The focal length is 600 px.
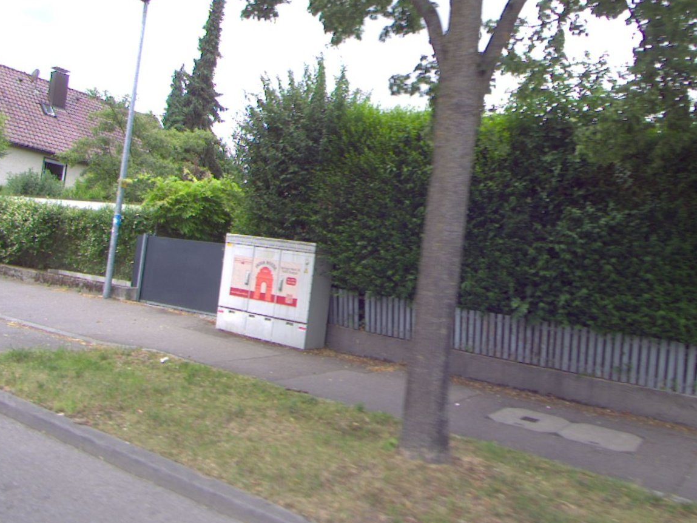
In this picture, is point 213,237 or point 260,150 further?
point 213,237

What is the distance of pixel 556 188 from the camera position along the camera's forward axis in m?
7.68

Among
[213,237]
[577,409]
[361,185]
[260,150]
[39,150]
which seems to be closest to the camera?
[577,409]

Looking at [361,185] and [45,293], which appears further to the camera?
[45,293]

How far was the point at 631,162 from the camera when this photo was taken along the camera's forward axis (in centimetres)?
722

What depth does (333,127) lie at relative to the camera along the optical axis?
31.3ft

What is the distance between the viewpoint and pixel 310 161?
9754mm

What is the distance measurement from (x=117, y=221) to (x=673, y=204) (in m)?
10.5

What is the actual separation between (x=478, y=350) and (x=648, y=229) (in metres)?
2.77

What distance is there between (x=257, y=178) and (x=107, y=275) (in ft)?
18.3

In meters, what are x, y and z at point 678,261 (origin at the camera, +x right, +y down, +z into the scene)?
(3.83, -0.01, 6.59)

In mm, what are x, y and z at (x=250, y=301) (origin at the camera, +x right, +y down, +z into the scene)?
(-1605, 634, 10156)

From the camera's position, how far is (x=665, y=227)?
6.83 meters

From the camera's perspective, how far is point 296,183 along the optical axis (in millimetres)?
9882

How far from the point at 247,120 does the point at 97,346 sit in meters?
4.14

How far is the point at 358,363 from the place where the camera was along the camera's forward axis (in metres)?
8.80

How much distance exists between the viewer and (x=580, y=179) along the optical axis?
752 cm

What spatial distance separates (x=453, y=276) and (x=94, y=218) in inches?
462

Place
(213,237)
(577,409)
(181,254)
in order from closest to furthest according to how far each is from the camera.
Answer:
(577,409) < (181,254) < (213,237)

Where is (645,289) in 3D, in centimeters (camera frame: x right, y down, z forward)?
(353, 31, 677)

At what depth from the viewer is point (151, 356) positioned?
7718 millimetres

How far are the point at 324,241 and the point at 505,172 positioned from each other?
120 inches
